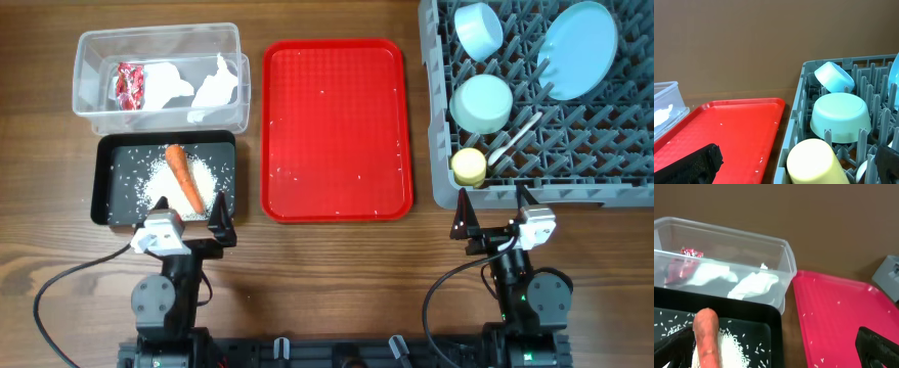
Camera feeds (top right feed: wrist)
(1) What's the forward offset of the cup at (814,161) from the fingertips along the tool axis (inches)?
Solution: 2.2 inches
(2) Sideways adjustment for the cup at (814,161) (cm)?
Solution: right by 1.7 centimetres
